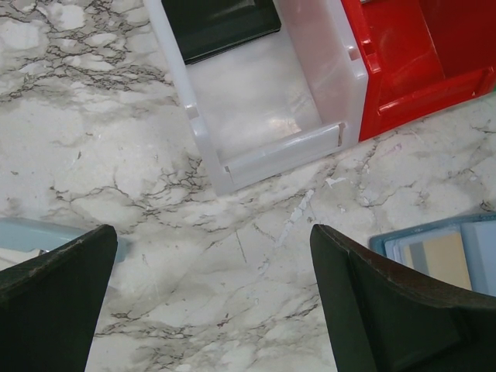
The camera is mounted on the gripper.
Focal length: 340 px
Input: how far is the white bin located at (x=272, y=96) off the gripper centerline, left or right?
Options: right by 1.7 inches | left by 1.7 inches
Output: right by 1.7 inches
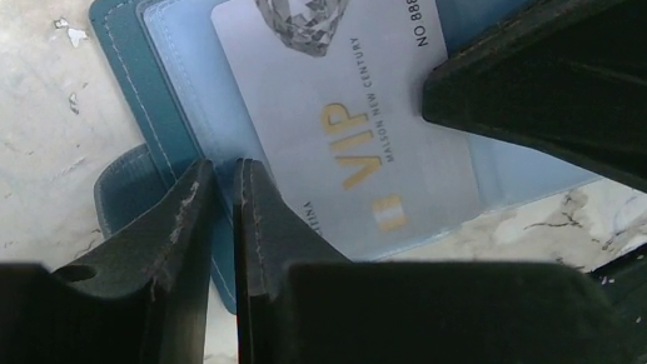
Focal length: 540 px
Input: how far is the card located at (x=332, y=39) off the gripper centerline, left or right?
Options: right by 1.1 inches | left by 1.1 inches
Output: right by 1.1 inches
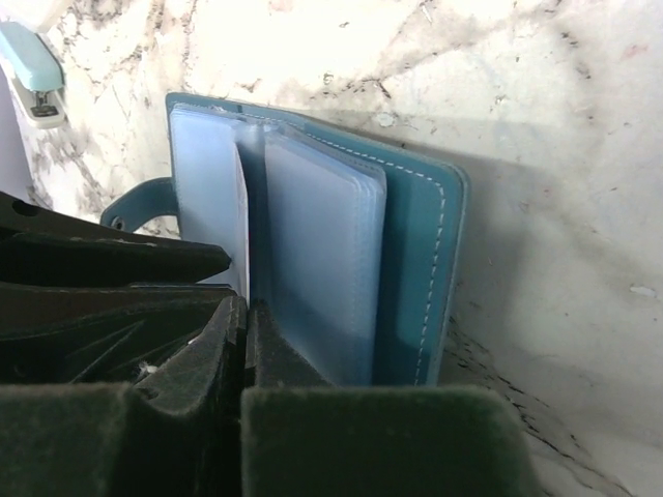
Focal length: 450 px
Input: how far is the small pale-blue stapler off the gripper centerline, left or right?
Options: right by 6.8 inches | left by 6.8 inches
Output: left by 6.8 inches
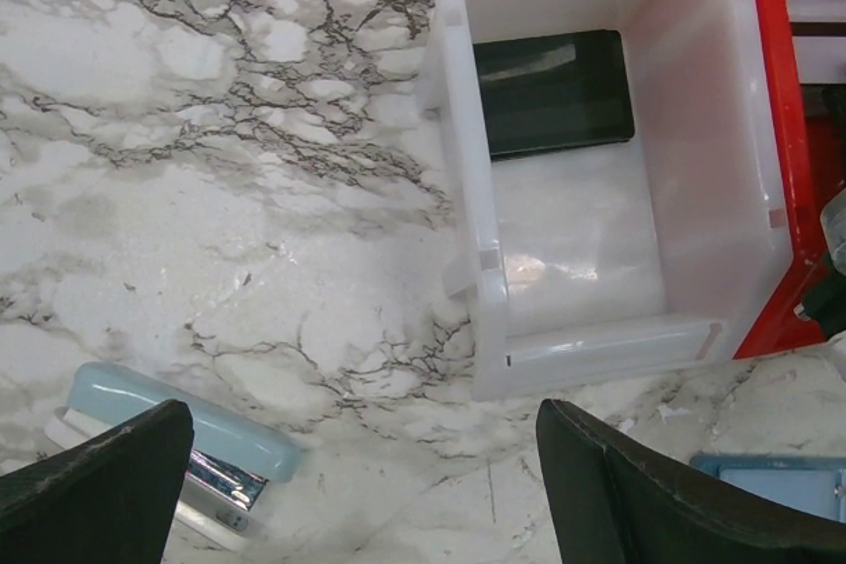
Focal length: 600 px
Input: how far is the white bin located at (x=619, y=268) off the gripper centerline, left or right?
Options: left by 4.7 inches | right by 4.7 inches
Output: right by 4.7 inches
